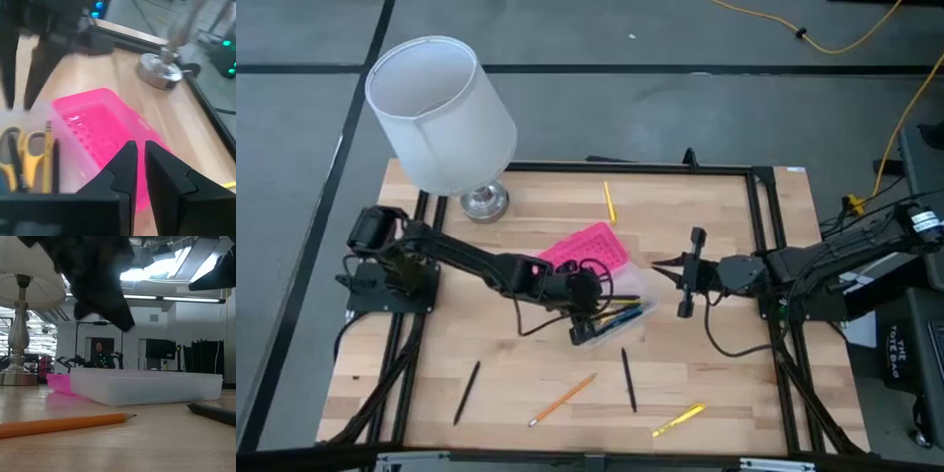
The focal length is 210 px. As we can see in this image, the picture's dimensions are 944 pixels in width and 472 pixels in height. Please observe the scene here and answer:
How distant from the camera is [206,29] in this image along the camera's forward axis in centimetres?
420.4

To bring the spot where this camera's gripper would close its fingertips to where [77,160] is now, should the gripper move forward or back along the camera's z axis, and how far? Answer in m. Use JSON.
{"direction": "forward", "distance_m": 0.196}

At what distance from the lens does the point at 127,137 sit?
38.5cm

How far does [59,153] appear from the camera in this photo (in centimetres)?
31.1

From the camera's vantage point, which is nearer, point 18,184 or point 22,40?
point 18,184

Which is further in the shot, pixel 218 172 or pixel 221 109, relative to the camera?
pixel 221 109

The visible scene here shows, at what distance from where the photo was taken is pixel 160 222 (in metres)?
0.080

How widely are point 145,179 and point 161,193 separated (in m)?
0.273

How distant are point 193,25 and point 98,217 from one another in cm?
55.1

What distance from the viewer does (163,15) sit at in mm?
4240

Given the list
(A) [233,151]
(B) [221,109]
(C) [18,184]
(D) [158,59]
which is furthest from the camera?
(B) [221,109]

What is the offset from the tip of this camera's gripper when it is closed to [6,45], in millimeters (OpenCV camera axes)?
(-111, -84, 83)

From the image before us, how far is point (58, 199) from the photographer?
0.113 ft

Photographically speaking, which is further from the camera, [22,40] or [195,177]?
[22,40]

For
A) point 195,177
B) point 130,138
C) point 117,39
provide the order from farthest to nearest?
point 117,39, point 130,138, point 195,177

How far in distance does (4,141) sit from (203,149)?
371mm

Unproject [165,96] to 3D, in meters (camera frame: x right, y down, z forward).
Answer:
(0.122, -0.056, 0.546)

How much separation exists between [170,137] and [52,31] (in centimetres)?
31.3

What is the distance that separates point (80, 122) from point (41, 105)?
75mm

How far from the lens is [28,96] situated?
22.7 cm

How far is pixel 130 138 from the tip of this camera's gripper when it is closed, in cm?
27.8

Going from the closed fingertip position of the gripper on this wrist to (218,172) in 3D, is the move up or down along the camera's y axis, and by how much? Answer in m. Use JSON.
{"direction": "down", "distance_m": 0.087}

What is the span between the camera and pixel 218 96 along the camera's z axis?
285.3 centimetres

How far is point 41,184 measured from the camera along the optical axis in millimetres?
272

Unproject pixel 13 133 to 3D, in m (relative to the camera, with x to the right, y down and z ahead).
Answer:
(-0.151, 0.022, 0.307)

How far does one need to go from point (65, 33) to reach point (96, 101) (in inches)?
8.32

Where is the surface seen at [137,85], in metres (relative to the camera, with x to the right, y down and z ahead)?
(0.050, -0.081, 0.535)
